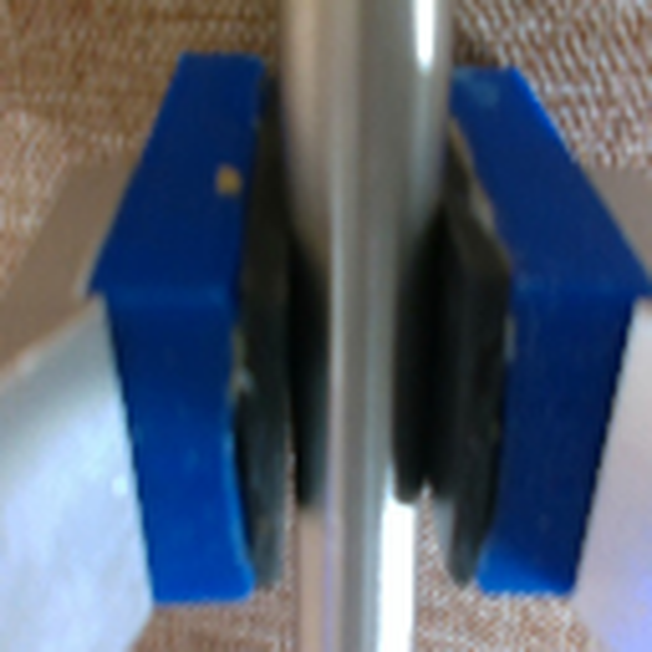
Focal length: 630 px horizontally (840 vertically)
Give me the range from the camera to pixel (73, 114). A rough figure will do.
Estimated at 0.13 meters.
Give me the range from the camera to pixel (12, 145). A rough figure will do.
Estimated at 0.14 meters.
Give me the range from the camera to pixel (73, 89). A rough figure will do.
Estimated at 0.13 meters.
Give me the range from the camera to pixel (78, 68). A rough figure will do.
Estimated at 0.13 meters.
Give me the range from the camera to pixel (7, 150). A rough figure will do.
Estimated at 0.14 meters.
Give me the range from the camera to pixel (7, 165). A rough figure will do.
Estimated at 0.14 meters.
